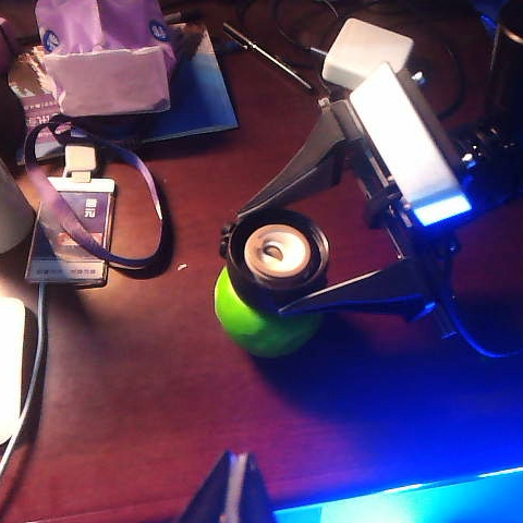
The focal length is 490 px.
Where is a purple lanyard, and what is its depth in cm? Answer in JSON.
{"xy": [71, 223], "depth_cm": 42.1}
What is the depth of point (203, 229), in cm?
44.0
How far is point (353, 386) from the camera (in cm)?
37.8
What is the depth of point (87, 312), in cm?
39.5
